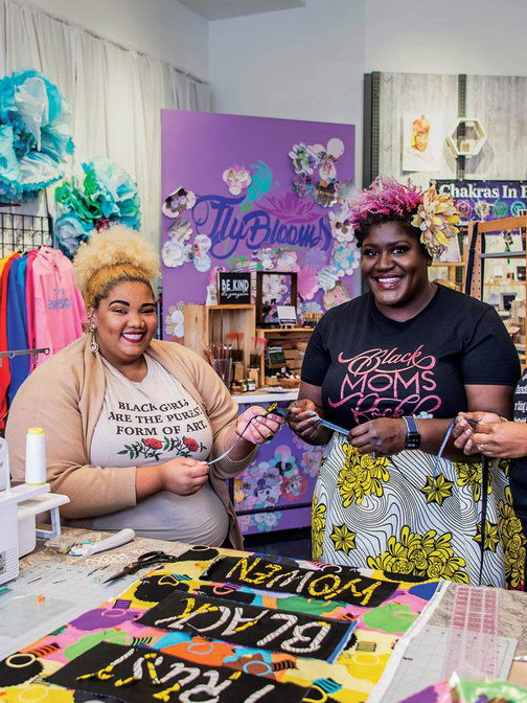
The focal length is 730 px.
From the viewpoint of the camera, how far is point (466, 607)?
1.55 meters

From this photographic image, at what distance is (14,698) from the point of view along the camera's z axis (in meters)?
1.20

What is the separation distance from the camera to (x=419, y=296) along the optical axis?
2.36m

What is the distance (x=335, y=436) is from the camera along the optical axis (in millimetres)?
2421

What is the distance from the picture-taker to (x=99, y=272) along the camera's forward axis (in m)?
2.47

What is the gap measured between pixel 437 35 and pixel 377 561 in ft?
15.1

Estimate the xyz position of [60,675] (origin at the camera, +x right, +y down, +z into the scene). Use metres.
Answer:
(-0.35, 0.56, 1.26)

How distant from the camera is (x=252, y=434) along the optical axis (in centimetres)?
237

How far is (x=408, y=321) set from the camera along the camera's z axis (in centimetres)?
235

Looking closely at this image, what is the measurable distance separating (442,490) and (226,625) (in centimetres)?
102

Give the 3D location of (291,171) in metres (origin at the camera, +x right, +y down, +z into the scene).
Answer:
(0.19, -1.22, 4.94)

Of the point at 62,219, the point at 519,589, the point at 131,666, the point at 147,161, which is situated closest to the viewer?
the point at 131,666

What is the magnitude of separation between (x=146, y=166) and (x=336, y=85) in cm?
162

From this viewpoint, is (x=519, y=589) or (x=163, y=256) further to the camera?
(x=163, y=256)

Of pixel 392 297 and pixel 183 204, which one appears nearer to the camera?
pixel 392 297

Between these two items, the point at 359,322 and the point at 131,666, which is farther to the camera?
the point at 359,322

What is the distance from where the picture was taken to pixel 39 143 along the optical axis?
3.83 metres

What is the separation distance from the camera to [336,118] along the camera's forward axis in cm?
571

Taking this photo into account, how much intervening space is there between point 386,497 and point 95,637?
3.66 feet

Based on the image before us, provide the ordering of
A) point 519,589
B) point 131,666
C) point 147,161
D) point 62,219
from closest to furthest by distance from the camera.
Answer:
point 131,666, point 519,589, point 62,219, point 147,161

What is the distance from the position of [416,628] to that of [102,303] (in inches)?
57.5

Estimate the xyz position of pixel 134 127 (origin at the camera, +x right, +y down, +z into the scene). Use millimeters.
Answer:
(-919, -1596, 5185)

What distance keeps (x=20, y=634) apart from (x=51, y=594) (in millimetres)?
195
